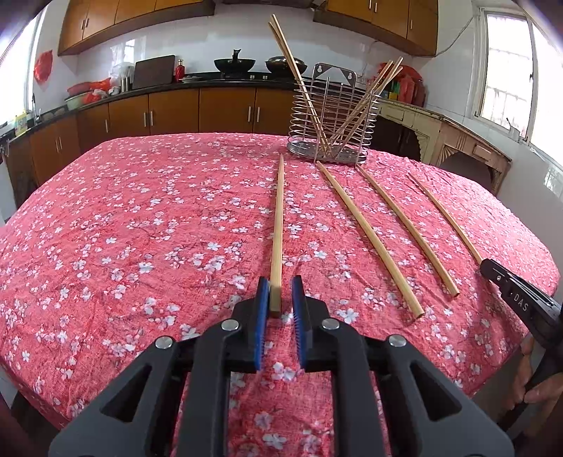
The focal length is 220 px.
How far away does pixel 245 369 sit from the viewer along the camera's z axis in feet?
0.204

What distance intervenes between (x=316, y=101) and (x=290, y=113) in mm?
1148

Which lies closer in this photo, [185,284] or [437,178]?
[185,284]

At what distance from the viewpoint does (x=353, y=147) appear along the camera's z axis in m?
0.349

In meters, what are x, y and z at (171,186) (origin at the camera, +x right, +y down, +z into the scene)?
(-0.123, -0.047, 0.219)

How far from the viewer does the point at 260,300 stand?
96 millimetres

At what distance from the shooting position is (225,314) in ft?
0.367

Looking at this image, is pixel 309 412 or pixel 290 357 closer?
pixel 309 412

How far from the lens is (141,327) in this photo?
93 millimetres

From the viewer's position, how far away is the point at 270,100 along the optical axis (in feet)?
4.024

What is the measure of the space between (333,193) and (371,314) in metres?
0.159

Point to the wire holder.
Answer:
[330,116]

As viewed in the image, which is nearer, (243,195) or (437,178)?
(243,195)

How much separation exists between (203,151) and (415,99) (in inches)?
78.76

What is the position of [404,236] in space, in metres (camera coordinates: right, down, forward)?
(0.125, 0.008, 0.196)

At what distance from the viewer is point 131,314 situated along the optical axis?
98 mm

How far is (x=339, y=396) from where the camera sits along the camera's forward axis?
4.5 centimetres

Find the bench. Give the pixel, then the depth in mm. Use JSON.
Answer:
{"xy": [140, 229], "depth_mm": 157}

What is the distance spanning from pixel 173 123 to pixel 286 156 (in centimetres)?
130.8
